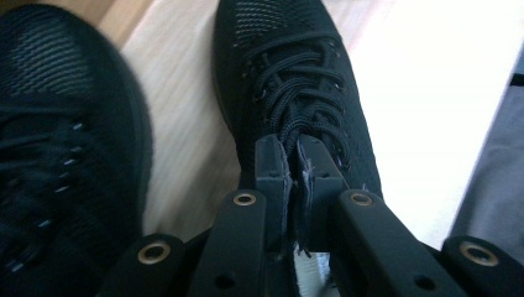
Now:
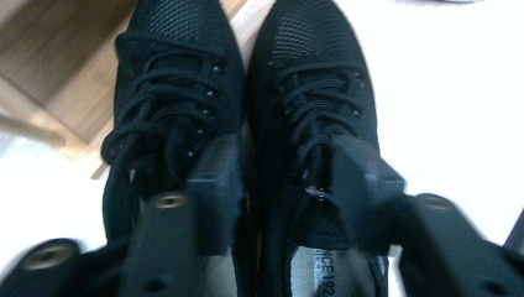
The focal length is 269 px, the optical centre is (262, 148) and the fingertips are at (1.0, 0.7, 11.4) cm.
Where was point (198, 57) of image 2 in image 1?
[54, 115]
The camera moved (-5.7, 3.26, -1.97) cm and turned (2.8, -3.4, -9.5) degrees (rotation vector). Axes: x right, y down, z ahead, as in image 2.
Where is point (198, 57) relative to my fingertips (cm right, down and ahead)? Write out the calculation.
Same point in image 1: (54, 115)
Lens distortion: small
With the camera's turn undone = (54, 115) rotated by (-2.8, 3.4, 9.5) degrees = (86, 98)
Shift in x = 86 - 198 = -112 px
Pixels from centre = 86 - 262 = -176 px
Depth = (focal length * move right - pixels from centre * move ahead) / shift = (269 * (-5.7) - (-176) * (-1.97)) / (-112) = (-1533.3 - 346.72) / (-112) = -1880.02 / (-112) = 16.8 cm
Right of the camera = (x - centre x) * depth / focal length = (198 - 262) * 16.8 / 269 = -4.0 cm
Down from the camera = (y - centre y) * depth / focal length = (57 - 148) * 16.8 / 269 = -5.7 cm
From the fingertips = (right, down, depth) - fingertips = (-4.0, -5.7, 16.8) - (1.0, 0.7, 11.4) = (-5.0, -6.4, 5.4) cm
Between the fingers? no
